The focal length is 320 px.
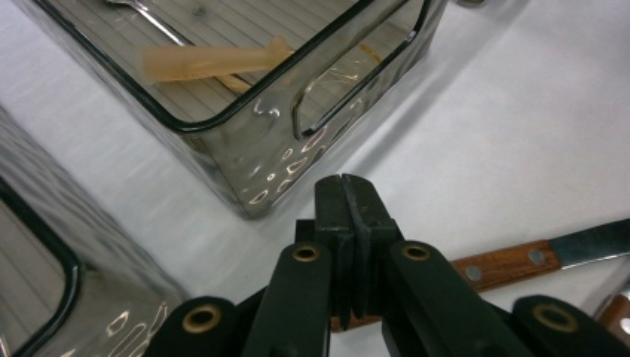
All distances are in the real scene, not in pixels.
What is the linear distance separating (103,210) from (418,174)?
153mm

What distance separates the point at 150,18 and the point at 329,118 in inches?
6.00

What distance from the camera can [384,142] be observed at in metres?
0.167

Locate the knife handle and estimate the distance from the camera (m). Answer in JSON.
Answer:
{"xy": [507, 264], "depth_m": 0.130}

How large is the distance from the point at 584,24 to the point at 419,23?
0.435 ft

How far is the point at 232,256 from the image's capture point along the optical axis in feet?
0.469

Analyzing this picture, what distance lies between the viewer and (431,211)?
0.492 feet

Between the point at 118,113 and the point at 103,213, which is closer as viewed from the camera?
the point at 103,213

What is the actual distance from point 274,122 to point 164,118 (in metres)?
0.033

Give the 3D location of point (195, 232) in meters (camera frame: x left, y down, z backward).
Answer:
(0.055, 0.025, -0.148)

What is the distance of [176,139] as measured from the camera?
10.2cm

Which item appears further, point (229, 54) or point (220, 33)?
point (220, 33)

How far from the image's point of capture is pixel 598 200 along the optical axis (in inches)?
5.95

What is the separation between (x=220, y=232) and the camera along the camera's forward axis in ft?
0.484

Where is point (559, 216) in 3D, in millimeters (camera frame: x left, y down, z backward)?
(-113, 17, -148)

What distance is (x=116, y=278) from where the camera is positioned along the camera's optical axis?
8.1cm

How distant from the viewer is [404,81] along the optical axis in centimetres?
18.3

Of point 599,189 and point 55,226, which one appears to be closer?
point 55,226
